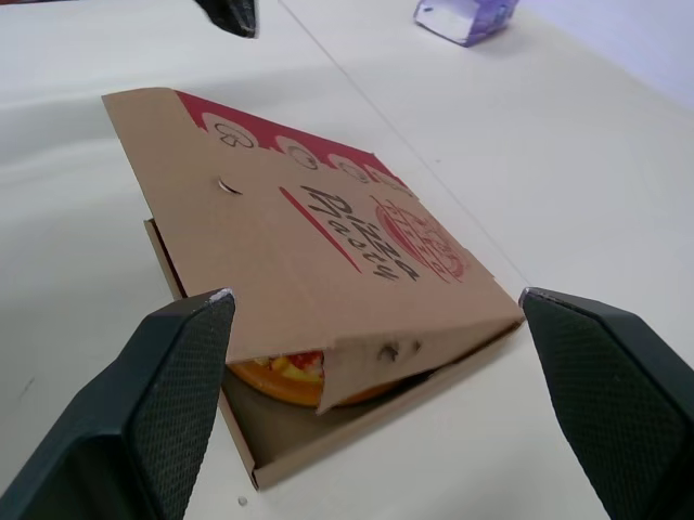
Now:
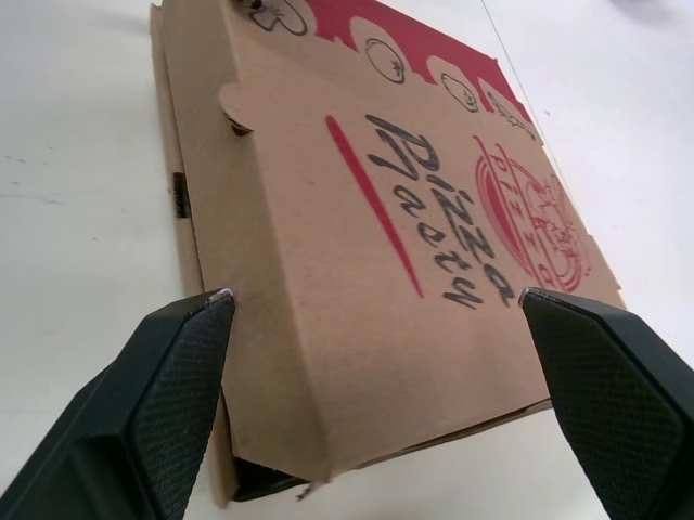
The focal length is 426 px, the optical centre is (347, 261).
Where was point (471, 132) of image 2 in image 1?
[367, 193]
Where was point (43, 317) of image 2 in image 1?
hidden
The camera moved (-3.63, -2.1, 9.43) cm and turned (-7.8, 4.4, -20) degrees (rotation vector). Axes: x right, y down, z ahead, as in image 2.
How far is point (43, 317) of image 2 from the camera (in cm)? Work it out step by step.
Match in image 1: hidden, so can't triangulate
Estimated depth ≈ 13.7 cm
